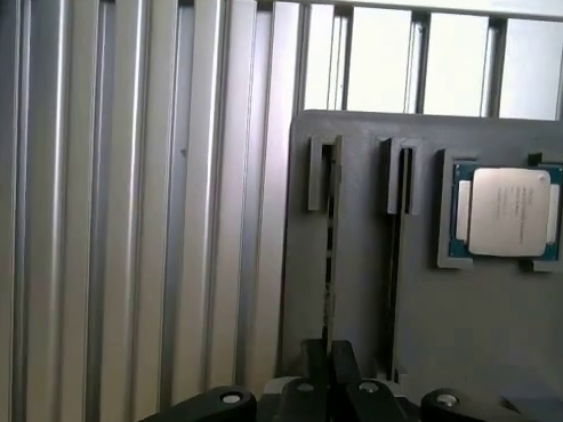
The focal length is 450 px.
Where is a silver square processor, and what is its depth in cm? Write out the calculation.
Pixel: (509, 199)
Opposite edges: (506, 255), (512, 167)
Size in the image = √((512 − 506)² + (255 − 167)²) = 88 px
True size ≈ 4.2 cm
Depth = focal length × true size ÷ size in the image = 450 × 4.2 ÷ 88 = 21.5 cm
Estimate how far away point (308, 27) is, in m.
0.228
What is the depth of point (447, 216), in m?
0.216
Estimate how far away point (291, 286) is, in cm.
23.3
